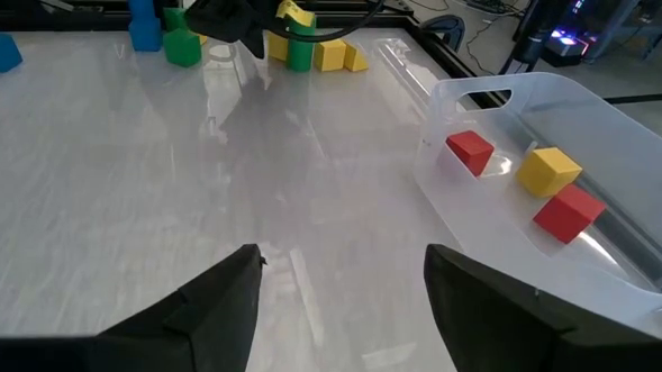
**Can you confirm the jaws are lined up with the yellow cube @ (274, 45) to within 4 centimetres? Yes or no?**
no

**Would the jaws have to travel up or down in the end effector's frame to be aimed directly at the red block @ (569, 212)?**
down

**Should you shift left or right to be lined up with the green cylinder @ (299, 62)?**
left

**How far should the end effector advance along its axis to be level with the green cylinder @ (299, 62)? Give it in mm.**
about 382 millimetres

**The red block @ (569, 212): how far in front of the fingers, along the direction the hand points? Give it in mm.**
about 161 millimetres

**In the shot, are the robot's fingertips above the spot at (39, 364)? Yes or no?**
yes

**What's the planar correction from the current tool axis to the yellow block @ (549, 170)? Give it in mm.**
right by 197 millimetres, down by 27 millimetres

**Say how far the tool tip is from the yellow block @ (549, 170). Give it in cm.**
about 28.5 centimetres

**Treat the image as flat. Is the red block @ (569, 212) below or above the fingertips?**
above

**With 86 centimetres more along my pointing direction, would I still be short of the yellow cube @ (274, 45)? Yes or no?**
no

